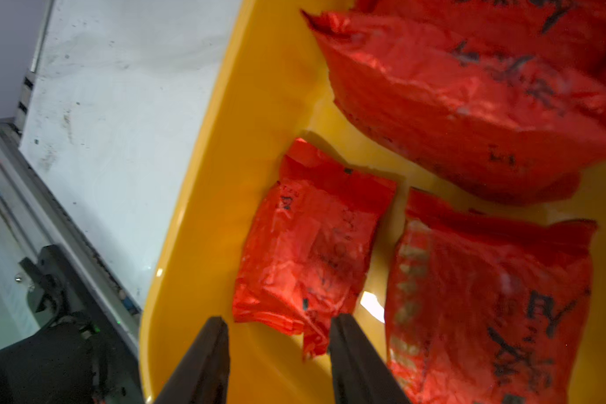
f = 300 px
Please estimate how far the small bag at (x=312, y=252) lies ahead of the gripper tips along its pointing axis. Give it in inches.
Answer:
Around 1.6 in forward.
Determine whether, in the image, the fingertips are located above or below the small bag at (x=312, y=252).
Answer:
The fingertips appear below the small bag at (x=312, y=252) in the image.
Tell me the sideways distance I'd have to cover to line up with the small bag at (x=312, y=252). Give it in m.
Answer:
Something like 0.015 m to the right.
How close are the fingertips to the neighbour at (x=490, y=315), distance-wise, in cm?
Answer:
It measures 7.0 cm.
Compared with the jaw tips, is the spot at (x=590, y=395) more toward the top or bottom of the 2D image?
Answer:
The spot at (x=590, y=395) is nearer the bottom of the 2D image than the jaw tips.
